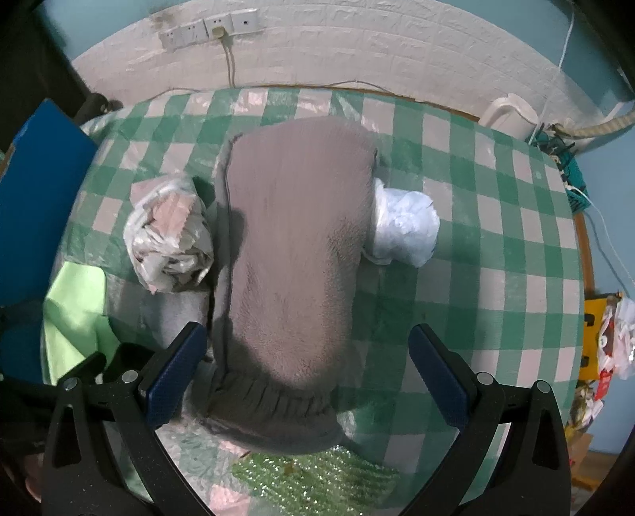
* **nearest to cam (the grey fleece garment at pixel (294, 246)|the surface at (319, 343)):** the surface at (319, 343)
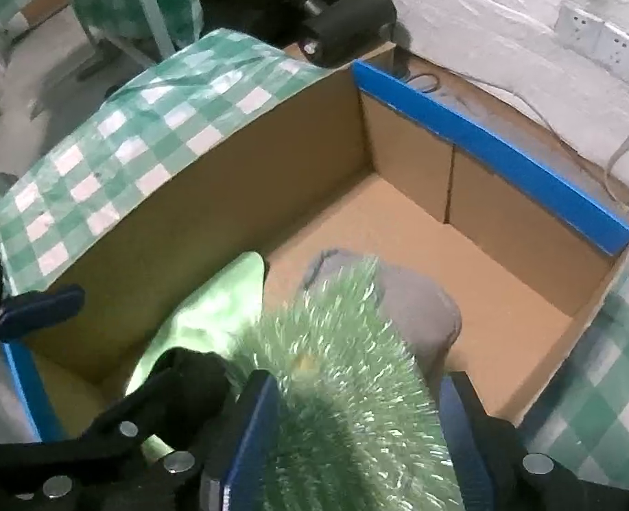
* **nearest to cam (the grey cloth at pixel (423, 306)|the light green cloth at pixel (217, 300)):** the grey cloth
